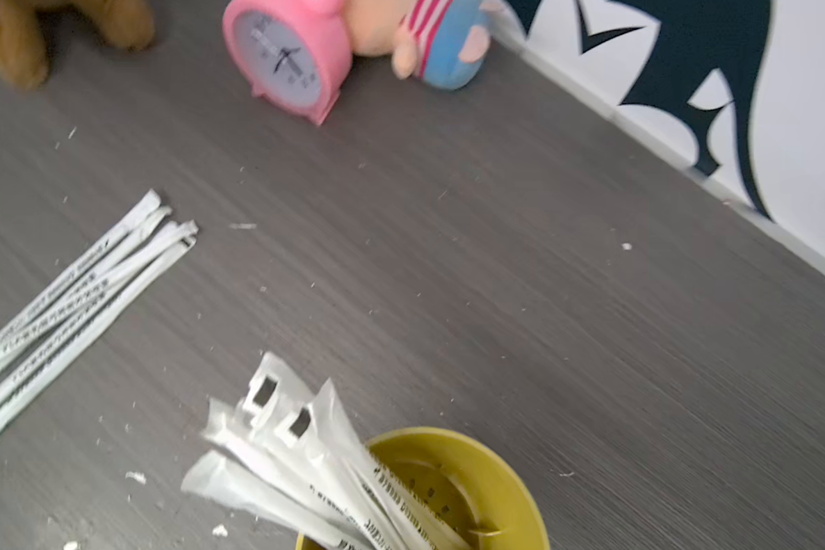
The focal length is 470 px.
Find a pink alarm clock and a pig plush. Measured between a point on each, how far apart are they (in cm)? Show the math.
Pink alarm clock: at (284, 26), depth: about 37.6 cm
Pig plush: at (414, 15), depth: about 40.8 cm
Gap in the image plane: about 11.0 cm
Depth gap = 40.8 - 37.6 = 3.2 cm
Total distance = sqrt(gap in the image plane^2 + depth gap^2) = sqrt(11.0^2 + 3.2^2) = 11.5 cm
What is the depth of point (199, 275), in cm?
40.5
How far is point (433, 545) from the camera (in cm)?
25.8
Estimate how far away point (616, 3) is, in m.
0.43
